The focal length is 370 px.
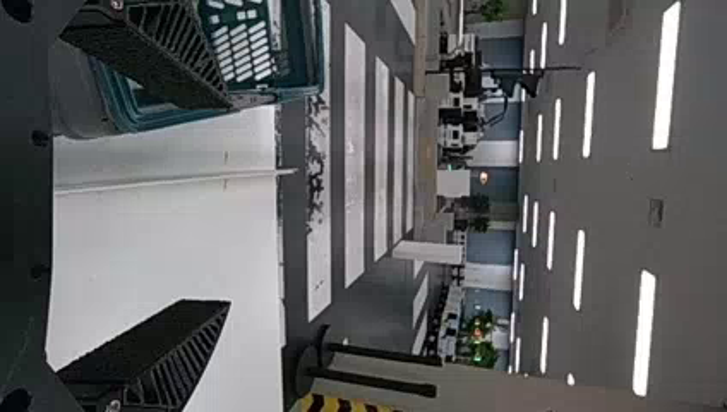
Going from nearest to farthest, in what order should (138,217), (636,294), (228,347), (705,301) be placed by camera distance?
1. (138,217)
2. (228,347)
3. (705,301)
4. (636,294)

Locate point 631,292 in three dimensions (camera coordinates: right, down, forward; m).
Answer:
(2.814, 0.929, 3.867)

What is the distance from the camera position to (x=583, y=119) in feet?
19.437

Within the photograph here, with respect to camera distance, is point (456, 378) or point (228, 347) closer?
point (228, 347)

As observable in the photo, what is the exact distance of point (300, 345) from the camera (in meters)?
2.471

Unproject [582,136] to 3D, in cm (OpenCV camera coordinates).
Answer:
(352.5, -109.6, 596.3)

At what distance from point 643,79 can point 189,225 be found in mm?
4776

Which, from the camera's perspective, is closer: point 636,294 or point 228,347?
point 228,347

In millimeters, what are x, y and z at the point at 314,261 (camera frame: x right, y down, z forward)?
(-348, 408, 2643)

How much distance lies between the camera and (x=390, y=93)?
181.73 inches

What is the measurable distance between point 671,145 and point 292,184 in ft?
10.782

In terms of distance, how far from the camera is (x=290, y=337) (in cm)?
232.9

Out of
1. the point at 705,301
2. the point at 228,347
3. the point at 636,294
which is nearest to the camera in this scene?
the point at 228,347

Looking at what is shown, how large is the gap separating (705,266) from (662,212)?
774 mm

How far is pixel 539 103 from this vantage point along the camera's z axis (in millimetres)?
9733

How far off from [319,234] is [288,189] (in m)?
0.572

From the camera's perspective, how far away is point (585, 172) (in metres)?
5.751

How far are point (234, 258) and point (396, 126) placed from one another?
4.663 meters

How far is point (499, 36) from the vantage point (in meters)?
12.504

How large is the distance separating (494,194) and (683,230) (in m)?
10.059

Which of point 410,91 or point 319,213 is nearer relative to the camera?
point 319,213

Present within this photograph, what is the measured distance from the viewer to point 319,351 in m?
2.746

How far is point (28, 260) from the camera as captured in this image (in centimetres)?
12.3
